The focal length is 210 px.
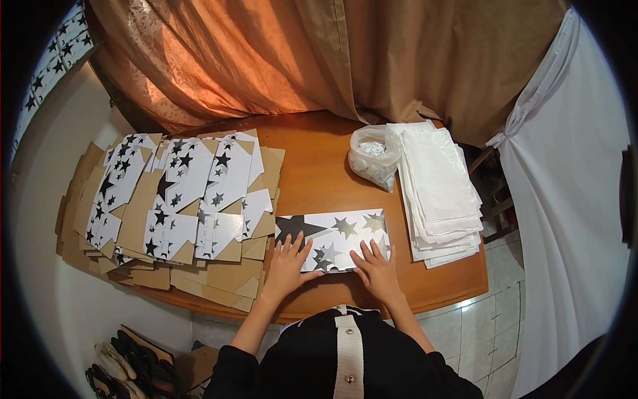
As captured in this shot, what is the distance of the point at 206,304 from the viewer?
498mm

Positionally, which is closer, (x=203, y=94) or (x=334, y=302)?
(x=334, y=302)

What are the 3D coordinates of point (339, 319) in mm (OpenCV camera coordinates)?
(28, 215, 312)

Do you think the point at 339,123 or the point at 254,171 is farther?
the point at 339,123

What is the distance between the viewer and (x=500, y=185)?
1074 millimetres

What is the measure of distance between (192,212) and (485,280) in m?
0.972

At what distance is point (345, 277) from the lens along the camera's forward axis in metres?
0.536

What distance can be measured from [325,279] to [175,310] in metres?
1.586

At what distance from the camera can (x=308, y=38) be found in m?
0.462

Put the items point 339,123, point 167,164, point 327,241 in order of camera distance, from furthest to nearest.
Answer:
point 339,123
point 167,164
point 327,241

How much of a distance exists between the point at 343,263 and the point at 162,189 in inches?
22.97

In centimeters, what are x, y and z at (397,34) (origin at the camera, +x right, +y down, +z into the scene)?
(19.9, -43.9, 39.4)

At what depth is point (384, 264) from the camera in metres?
0.418

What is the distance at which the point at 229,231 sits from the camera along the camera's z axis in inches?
21.44

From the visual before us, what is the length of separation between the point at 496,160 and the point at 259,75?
1661 mm

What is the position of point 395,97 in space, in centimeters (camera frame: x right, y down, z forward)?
(25.0, -34.7, 62.2)

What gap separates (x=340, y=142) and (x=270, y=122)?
1.000ft

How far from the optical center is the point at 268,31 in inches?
15.87

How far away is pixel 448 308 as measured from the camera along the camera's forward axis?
105.1 centimetres

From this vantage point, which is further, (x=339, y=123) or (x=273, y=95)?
(x=339, y=123)

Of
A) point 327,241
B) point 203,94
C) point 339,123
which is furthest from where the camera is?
point 339,123

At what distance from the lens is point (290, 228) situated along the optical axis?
493mm

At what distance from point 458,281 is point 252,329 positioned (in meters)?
0.590
